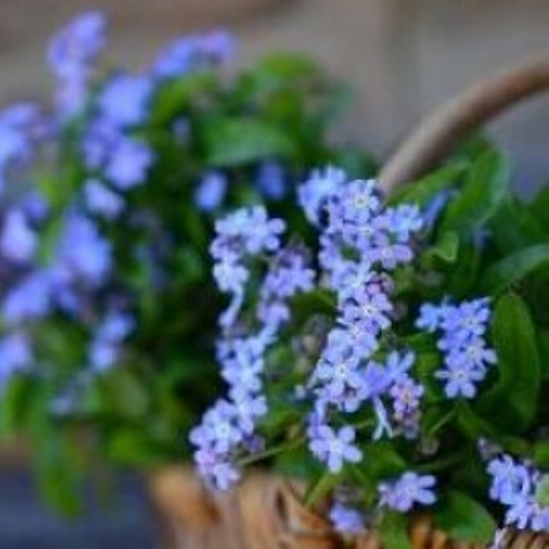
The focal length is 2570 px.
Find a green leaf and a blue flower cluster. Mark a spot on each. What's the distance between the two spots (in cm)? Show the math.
Green leaf: at (513, 368), depth ≈ 40.7 cm
Blue flower cluster: at (60, 229), depth ≈ 51.3 cm
Difference across the image ≈ 8.2 cm
Depth difference = 51.3 - 40.7 = 10.6 cm
Straight-line distance = sqrt(difference across the image^2 + depth difference^2) = sqrt(8.2^2 + 10.6^2) = 13.4 cm
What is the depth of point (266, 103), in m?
0.515
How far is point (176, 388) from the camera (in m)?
0.508
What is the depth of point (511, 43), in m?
0.601
